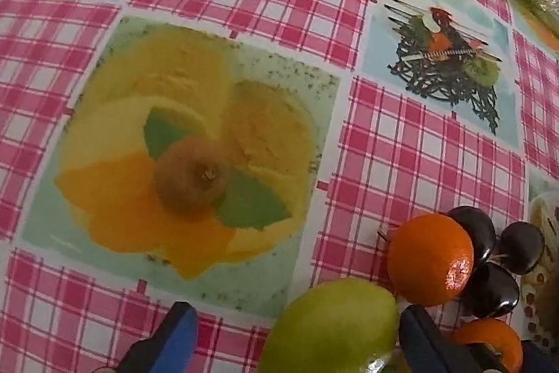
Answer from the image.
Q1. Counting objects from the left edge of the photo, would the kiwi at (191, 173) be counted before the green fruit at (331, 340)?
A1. yes

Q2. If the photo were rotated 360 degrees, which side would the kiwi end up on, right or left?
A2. left

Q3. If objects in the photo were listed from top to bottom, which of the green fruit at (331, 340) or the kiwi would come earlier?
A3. the kiwi

